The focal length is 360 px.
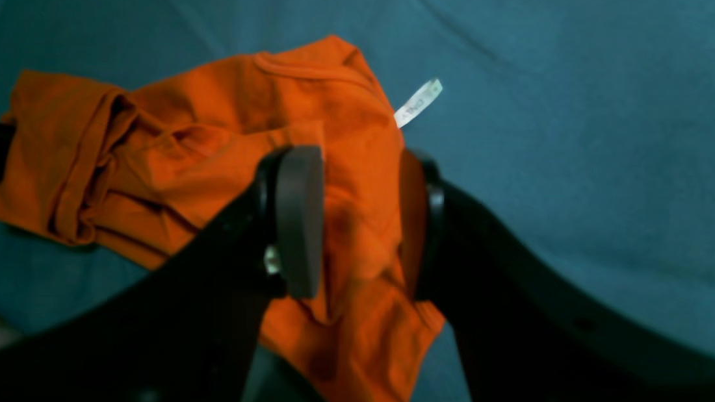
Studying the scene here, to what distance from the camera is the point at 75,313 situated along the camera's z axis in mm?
281

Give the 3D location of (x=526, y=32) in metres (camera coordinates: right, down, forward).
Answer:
(0.091, -0.091, 0.188)

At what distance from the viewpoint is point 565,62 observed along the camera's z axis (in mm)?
179

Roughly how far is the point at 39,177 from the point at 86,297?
99 millimetres

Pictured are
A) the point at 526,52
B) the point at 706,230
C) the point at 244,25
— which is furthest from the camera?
the point at 244,25

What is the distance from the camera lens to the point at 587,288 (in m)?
0.162

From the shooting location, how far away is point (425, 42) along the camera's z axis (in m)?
0.207

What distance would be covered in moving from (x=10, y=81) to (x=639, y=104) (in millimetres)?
543

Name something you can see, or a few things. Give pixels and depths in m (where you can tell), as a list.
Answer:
- t-shirt (201, 123)
- white label (418, 103): 0.203 m

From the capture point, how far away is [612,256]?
0.161m

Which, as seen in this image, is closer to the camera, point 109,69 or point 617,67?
point 617,67

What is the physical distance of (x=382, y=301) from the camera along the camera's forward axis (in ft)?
0.579

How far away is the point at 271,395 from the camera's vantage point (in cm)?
21.2

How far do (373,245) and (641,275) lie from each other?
119 mm

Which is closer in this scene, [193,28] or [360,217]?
[360,217]

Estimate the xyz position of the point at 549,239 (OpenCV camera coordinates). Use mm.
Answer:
(92, 18, 171)

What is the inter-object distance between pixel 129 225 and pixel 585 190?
278 millimetres

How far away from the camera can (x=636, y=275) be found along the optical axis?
0.515 feet
